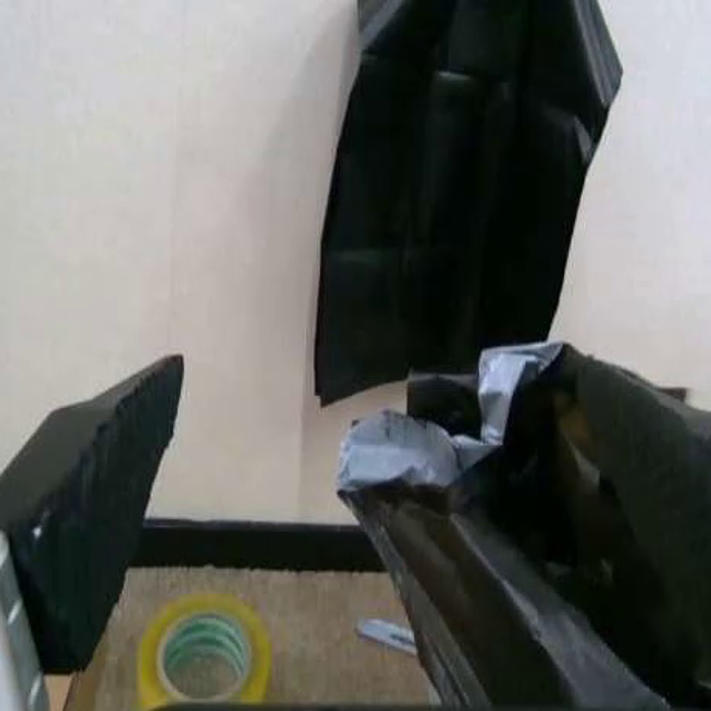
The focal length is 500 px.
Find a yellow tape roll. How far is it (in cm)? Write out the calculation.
Pixel: (190, 619)
Endpoints: (138, 654), (269, 645)
Span in the image = sqrt((269 - 138)^2 + (654 - 645)^2) = 131 px
Physical span: about 12.2 cm
Distance from the camera = focal length * physical span / span in the image = 500 * 12.2 / 131 = 46.6 cm
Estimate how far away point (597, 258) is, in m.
0.579
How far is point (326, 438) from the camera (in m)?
0.590
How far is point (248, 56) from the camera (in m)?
0.443
